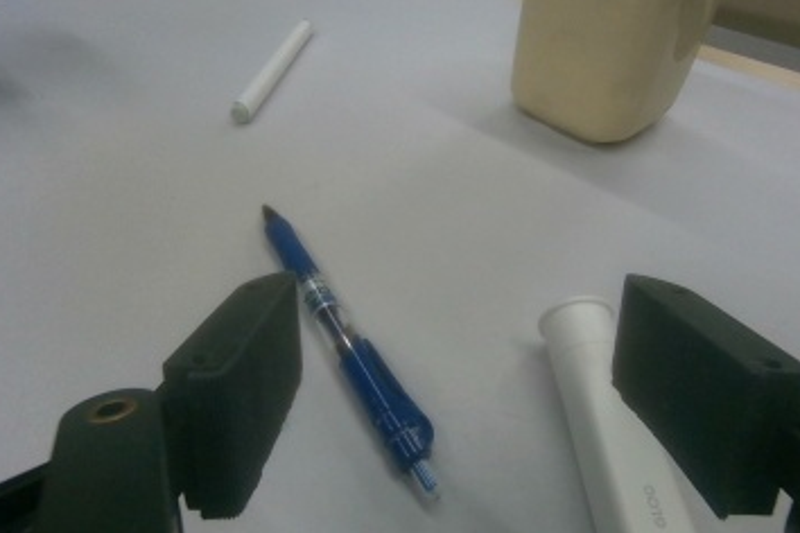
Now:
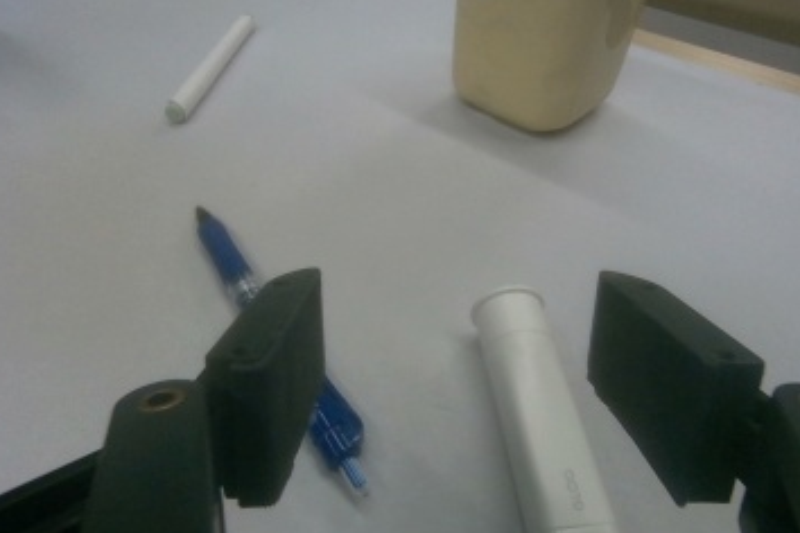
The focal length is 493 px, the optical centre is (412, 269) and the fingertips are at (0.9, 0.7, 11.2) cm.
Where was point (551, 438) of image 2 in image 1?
[628, 452]
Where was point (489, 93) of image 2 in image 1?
[550, 103]
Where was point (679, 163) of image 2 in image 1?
[744, 179]
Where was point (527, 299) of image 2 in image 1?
[599, 310]
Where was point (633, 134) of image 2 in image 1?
[695, 147]
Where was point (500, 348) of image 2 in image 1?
[571, 359]
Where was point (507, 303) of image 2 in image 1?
[578, 314]
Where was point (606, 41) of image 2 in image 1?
[674, 54]
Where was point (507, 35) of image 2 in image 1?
[573, 45]
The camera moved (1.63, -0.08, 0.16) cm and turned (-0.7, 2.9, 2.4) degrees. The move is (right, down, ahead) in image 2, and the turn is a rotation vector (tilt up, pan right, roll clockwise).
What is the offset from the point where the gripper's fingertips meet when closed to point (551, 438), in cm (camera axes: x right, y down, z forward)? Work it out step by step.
Same point in image 1: (628, 452)
Lens distortion: small
Without the rotation = (628, 452) rotated by (0.7, -2.9, -2.4) degrees = (605, 433)
Shift in x = 605 - 551 = 54 px
Pixels from centre = 605 - 412 = 193 px
Depth = (focal length * move right - pixels from centre * move ahead) / shift = (493 * 1.63 - 193 * 0.16) / 54 = (803.59 - 30.88) / 54 = 772.71 / 54 = 14.3 cm
Right of the camera = (x - centre x) * depth / focal length = (551 - 412) * 14.3 / 493 = 4.0 cm
Down from the camera = (y - centre y) * depth / focal length = (438 - 269) * 14.3 / 493 = 4.9 cm
Offset = (right, down, depth) - fingertips = (4.0, 4.9, 14.3) - (0.9, 0.7, 11.2) = (3.1, 4.2, 3.1) cm
Would closing now pinch that exact spot? no
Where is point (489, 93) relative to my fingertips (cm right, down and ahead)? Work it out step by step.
Same point in image 1: (550, 103)
Lens distortion: small
Without the rotation = (550, 103) rotated by (0.7, -2.9, -2.4) degrees = (517, 93)
Shift in x = 517 - 489 = 28 px
Pixels from centre = 517 - 412 = 105 px
Depth = (focal length * move right - pixels from centre * move ahead) / shift = (493 * 1.63 - 105 * 0.16) / 28 = (803.59 - 16.8) / 28 = 786.79 / 28 = 28.1 cm
Right of the camera = (x - centre x) * depth / focal length = (489 - 412) * 28.1 / 493 = 4.4 cm
Down from the camera = (y - centre y) * depth / focal length = (93 - 269) * 28.1 / 493 = -10.0 cm
Offset = (right, down, depth) - fingertips = (4.4, -10.0, 28.1) - (0.9, 0.7, 11.2) = (3.5, -10.7, 16.9) cm
Would closing now pinch that exact spot? no
